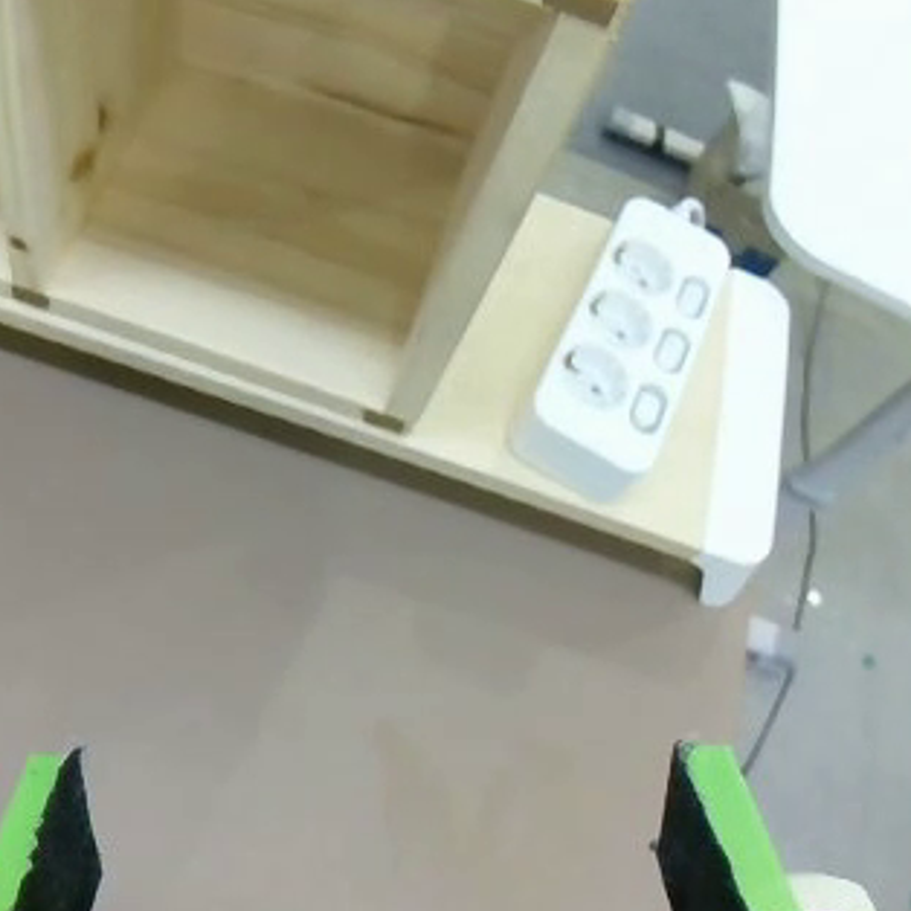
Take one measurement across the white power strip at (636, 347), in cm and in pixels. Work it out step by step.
True span ~ 6.9 cm
Edges: (573, 316), (690, 373)
Span in the image = sqrt((690 - 573)**2 + (373 - 316)**2) = 130 px
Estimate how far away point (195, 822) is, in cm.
48.3
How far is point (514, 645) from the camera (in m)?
0.548
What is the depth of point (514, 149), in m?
0.335
